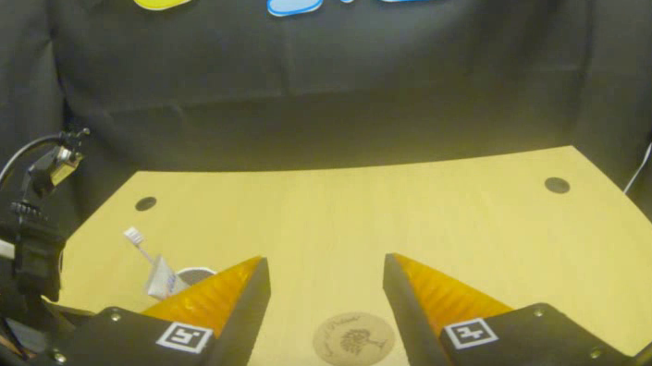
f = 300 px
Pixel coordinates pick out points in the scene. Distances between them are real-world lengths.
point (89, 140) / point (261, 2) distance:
76.1 centimetres
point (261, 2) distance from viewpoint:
48.8 centimetres
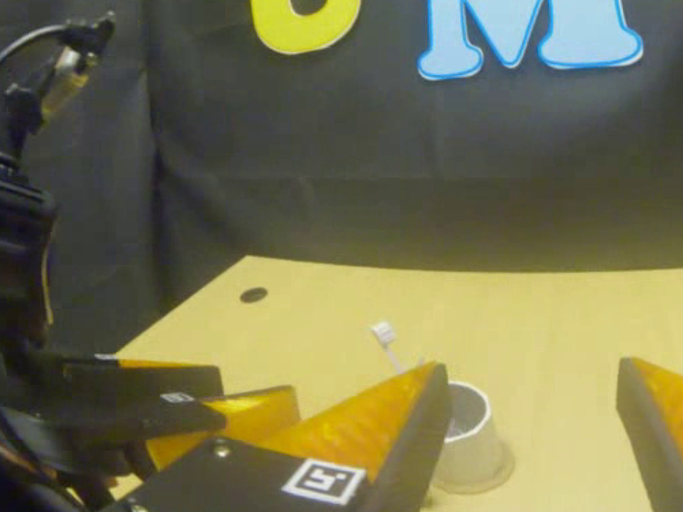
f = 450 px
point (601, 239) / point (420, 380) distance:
61.4 centimetres
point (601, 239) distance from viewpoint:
61.6 centimetres
